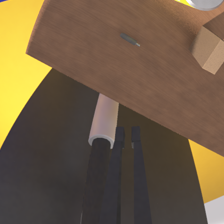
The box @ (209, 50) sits 23.3 centimeters from the camera.
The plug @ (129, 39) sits 31.0 centimeters from the camera.
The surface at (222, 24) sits 25.8 centimeters from the camera.
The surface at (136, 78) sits 38.5 centimeters from the camera.
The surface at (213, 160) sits 203.6 centimeters from the camera.
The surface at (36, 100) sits 72.4 centimeters from the camera.
